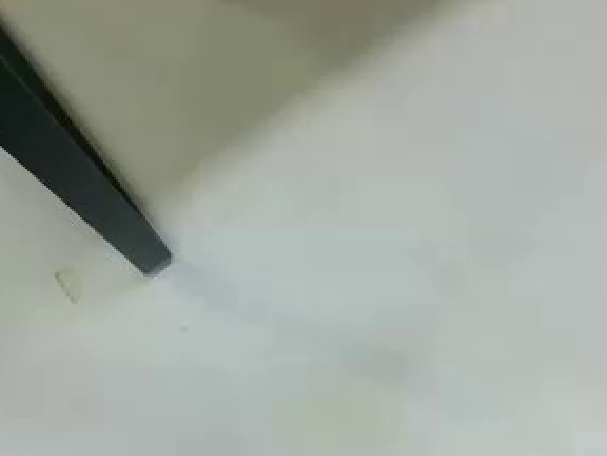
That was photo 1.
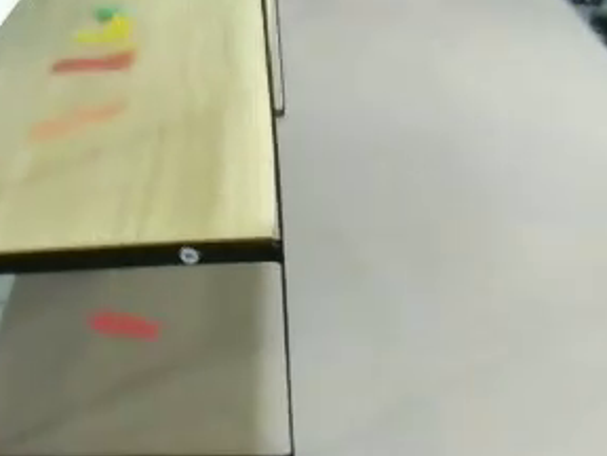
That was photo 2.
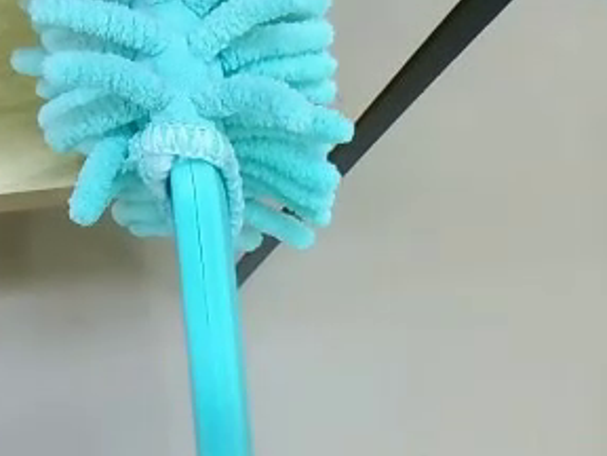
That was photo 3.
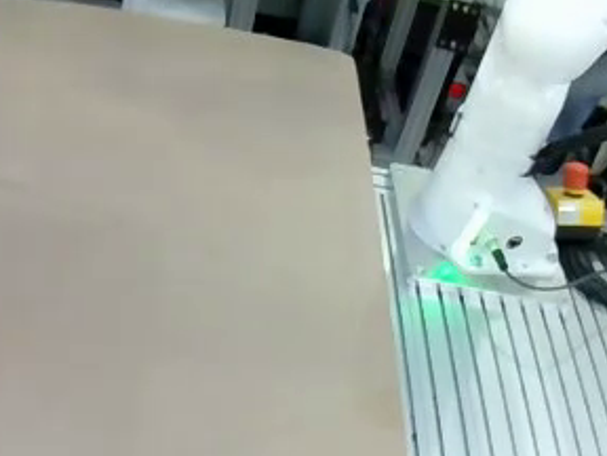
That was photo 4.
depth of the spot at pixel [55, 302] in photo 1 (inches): 9.7
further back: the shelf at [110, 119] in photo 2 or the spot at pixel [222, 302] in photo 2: spot at pixel [222, 302] in photo 2
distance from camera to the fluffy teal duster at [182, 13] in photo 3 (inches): 5.9
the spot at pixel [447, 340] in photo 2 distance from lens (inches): 19.1
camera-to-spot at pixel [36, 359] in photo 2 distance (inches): 18.7
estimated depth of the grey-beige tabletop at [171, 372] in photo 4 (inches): 22.9
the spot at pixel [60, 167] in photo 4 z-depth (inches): 29.1
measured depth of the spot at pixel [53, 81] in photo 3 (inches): 5.7
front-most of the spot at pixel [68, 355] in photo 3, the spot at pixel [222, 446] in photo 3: spot at pixel [222, 446] in photo 3
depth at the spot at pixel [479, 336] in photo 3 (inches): 17.1
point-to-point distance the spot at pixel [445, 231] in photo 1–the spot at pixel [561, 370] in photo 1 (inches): 2.3
